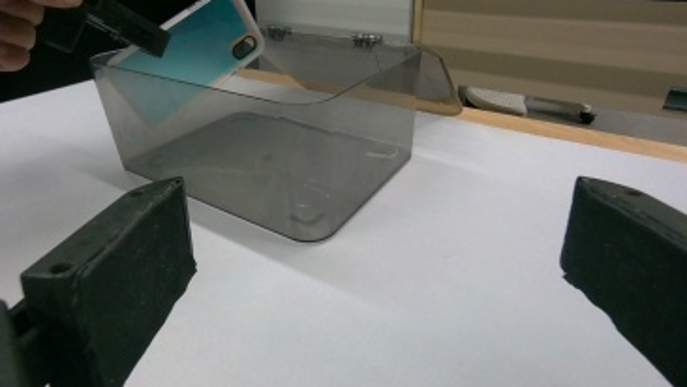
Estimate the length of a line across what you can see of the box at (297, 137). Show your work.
Real span ≈ 25.5 cm
Edges: (109, 124), (412, 145)
Span in pixels = √((412 - 109)² + (145 - 124)²) = 304 px
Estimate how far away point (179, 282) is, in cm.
8.5
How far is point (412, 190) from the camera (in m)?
0.33
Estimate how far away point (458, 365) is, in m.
0.19
